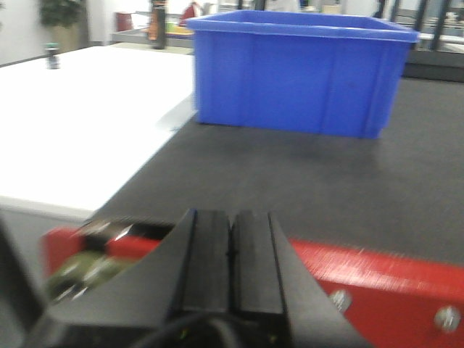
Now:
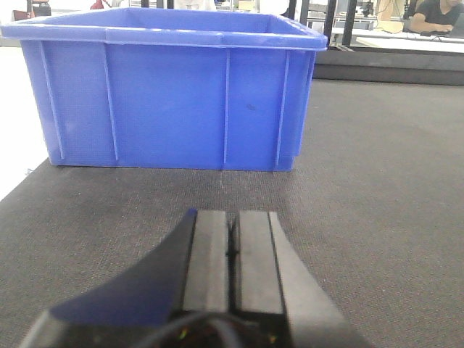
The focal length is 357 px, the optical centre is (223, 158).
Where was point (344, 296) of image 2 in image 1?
[416, 207]
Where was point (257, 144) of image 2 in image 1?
[352, 115]
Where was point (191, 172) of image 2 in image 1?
[298, 133]
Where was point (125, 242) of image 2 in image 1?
[261, 165]
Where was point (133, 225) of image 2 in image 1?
[263, 158]
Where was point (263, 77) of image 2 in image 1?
[364, 62]
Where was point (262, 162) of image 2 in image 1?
[354, 129]
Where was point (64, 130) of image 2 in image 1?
[211, 96]
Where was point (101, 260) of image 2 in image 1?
[248, 172]
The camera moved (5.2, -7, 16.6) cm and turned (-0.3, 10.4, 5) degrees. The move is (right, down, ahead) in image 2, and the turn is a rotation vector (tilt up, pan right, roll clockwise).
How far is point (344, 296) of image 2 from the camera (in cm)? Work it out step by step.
In image 1: (416, 207)
Lens distortion: small
Without the rotation = (416, 207) rotated by (0.3, -10.4, -5) degrees = (342, 188)
Parallax in y = 188 - 296 = -108 px
Pixels from centre = 188 - 158 = 30 px
Depth = (focal length * move down - pixels from centre * move ahead) / parallax = (357 * (-7) - 30 * 16.6) / (-108) = (-2499 - 498) / (-108) = -2997 / (-108) = 27.8 cm
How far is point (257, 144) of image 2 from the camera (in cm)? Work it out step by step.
In image 1: (352, 115)
Lens distortion: small
Without the rotation = (352, 115) rotated by (0.3, -10.4, -5) degrees = (279, 107)
Parallax in y = 107 - 144 = -37 px
Pixels from centre = 107 - 158 = -51 px
Depth = (focal length * move down - pixels from centre * move ahead) / parallax = (357 * (-7) - (-51) * 16.6) / (-37) = (-2499 - (-846.6)) / (-37) = -1652.4 / (-37) = 44.7 cm
